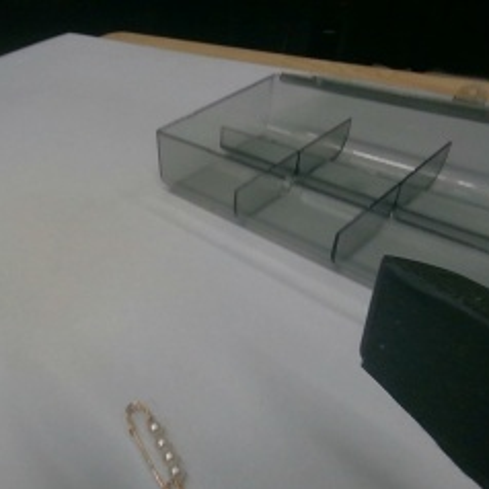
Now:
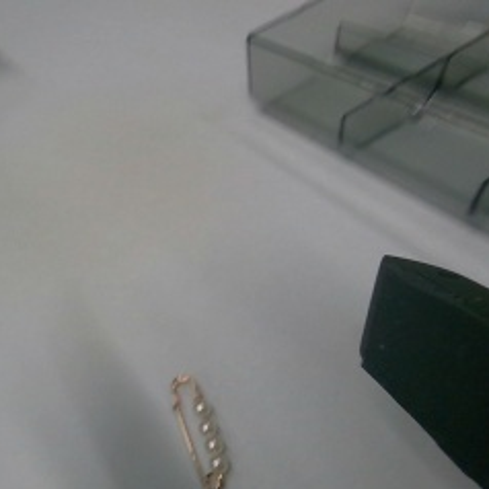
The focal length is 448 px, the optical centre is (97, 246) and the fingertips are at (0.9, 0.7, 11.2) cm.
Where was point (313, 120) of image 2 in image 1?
[211, 196]
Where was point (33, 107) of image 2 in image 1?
out of view
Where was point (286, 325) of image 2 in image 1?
[216, 355]
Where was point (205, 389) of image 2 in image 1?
[155, 413]
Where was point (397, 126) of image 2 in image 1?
[273, 200]
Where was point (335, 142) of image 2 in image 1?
[231, 212]
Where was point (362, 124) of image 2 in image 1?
[249, 198]
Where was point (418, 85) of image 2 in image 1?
[284, 169]
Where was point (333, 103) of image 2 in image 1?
[228, 181]
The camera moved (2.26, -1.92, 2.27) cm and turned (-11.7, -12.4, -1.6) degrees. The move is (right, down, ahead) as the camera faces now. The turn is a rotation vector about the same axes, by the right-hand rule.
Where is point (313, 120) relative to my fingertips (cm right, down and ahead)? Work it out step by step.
In image 1: (211, 196)
Lens distortion: small
Corrected for the turn = (211, 196) rotated by (11.7, 12.4, 1.6) degrees = (334, 96)
Shift in y = 96 - 120 = -24 px
Pixels from centre = 96 - 246 = -150 px
Depth = (focal length * move down - pixels from centre * move ahead) / shift = (448 * (-1.92) - (-150) * 2.27) / (-24) = (-860.16 - (-340.5)) / (-24) = -519.66 / (-24) = 21.7 cm
Right of the camera = (x - centre x) * depth / focal length = (313 - 97) * 21.7 / 448 = 10.5 cm
Down from the camera = (y - centre y) * depth / focal length = (120 - 246) * 21.7 / 448 = -6.1 cm
From the fingertips = (right, down, depth) - fingertips = (10.5, -6.1, 21.7) - (0.9, 0.7, 11.2) = (9.6, -6.8, 10.5) cm
If I closed now, would that point be between the fingertips? no
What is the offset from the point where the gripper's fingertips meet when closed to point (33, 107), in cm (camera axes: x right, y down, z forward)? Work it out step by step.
In image 1: out of view, so can't triangulate
Depth ~ 31.7 cm
Right of the camera = (x - centre x) * depth / focal length = (33 - 97) * 31.7 / 448 = -4.5 cm
Down from the camera = (y - centre y) * depth / focal length = (107 - 246) * 31.7 / 448 = -9.8 cm
From the fingertips = (right, down, depth) - fingertips = (-4.5, -9.8, 31.7) - (0.9, 0.7, 11.2) = (-5.4, -10.5, 20.5) cm
If I closed now, would that point be between the fingertips? no
